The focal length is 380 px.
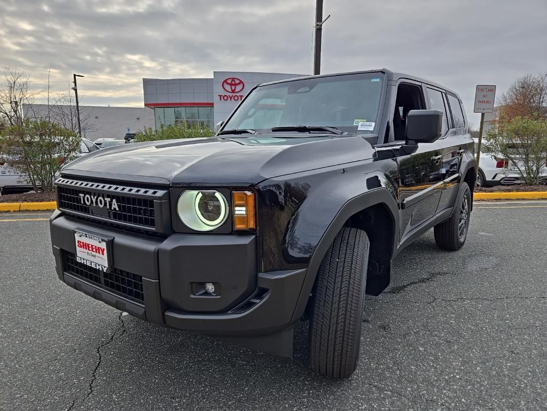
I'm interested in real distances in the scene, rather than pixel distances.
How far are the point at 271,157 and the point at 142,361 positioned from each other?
1459 millimetres

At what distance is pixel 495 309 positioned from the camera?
2918mm

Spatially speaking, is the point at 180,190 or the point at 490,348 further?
the point at 490,348

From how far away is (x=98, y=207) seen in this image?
1.95 metres

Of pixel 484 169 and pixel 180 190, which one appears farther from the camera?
pixel 484 169

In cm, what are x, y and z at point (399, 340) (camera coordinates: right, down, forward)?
(82, 88, 247)

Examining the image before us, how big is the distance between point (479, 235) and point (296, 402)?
4233mm

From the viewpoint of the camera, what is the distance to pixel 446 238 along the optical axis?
423 centimetres

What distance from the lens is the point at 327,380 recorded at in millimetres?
2049

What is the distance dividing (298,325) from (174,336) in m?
0.84

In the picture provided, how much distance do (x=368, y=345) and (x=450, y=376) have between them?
488 millimetres

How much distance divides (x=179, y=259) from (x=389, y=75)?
2.10 m

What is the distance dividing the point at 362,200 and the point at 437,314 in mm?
1378

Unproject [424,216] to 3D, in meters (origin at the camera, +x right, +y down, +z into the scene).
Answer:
(1.27, 0.09, 3.19)

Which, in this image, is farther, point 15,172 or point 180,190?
point 15,172

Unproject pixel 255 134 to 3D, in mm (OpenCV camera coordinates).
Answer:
(-138, -530, 2840)

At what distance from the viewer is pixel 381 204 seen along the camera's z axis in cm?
234

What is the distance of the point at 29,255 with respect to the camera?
13.9 ft

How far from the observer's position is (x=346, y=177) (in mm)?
2025

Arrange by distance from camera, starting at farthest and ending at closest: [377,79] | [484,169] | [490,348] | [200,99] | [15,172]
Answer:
[200,99] > [484,169] > [15,172] > [377,79] > [490,348]

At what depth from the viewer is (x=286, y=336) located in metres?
1.77

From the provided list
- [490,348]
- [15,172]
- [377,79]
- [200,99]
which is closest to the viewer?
[490,348]

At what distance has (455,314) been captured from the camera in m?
2.83
